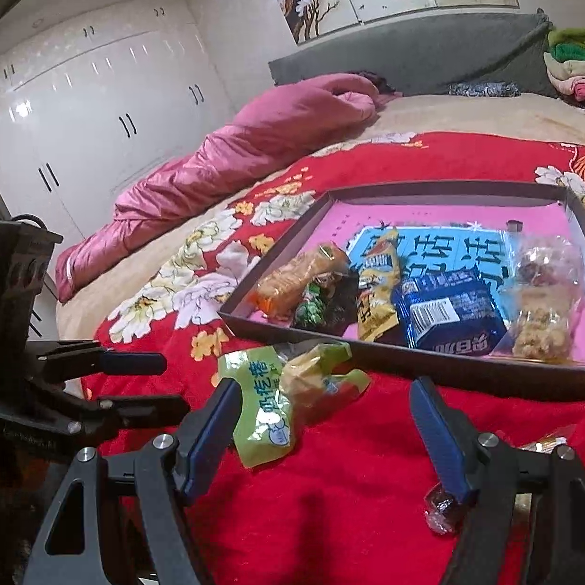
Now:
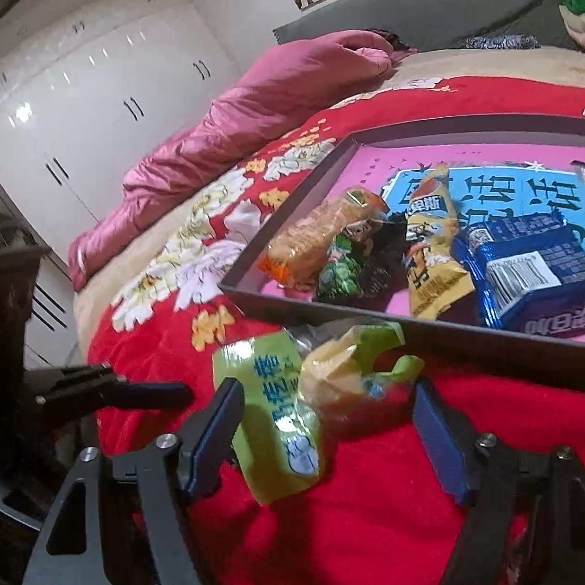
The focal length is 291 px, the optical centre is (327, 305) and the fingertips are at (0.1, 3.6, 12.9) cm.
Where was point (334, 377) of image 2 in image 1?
[304, 375]
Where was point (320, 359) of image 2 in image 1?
[295, 365]
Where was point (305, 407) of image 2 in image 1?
[283, 397]
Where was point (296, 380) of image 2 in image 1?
[277, 380]
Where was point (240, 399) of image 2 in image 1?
[237, 394]
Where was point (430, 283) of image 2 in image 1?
[371, 318]
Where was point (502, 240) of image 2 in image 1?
[424, 290]
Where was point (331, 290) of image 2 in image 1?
[304, 320]
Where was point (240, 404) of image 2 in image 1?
[237, 397]
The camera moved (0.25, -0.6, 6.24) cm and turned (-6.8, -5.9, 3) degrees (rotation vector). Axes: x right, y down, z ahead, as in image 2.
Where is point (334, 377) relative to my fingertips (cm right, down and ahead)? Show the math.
Match in image 1: (304, 375)
Lens distortion: small
With the camera's turn undone = (304, 375) rotated by (6.8, 5.9, -3) degrees = (337, 339)
Disparity in y = 339 − 377 = -38 px
Pixels from centre = 339 − 305 = 34 px
Depth = (focal length × move down − pixels from centre × move ahead) / disparity = (291 × (-0.6) − 34 × 6.24) / (-38) = (-174.6 − 212.16) / (-38) = -386.76 / (-38) = 10.2 cm
Right of the camera = (x − centre x) × depth / focal length = (334 − 327) × 10.2 / 291 = 0.2 cm
Down from the camera = (y − centre y) × depth / focal length = (377 − 305) × 10.2 / 291 = 2.5 cm
From the fingertips = (right, down, depth) − fingertips = (0.2, 2.5, 10.2) − (0.1, 3.6, 12.9) = (0.1, -1.1, -2.7) cm
Between the fingers? maybe
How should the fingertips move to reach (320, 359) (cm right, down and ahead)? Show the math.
Match in image 1: (295, 365)
Lens distortion: small
With the camera's turn undone = (295, 365) rotated by (6.8, 5.9, -3) degrees = (328, 330)
Disparity in y = 330 − 359 = -29 px
Pixels from centre = 330 − 305 = 25 px
Depth = (focal length × move down − pixels from centre × move ahead) / disparity = (291 × (-0.6) − 25 × 6.24) / (-29) = (-174.6 − 156) / (-29) = -330.6 / (-29) = 11.4 cm
Right of the camera = (x − centre x) × depth / focal length = (320 − 327) × 11.4 / 291 = -0.3 cm
Down from the camera = (y − centre y) × depth / focal length = (359 − 305) × 11.4 / 291 = 2.1 cm
From the fingertips = (right, down, depth) − fingertips = (-0.3, 2.1, 11.4) − (0.1, 3.6, 12.9) = (-0.4, -1.5, -1.5) cm
Between the fingers? no
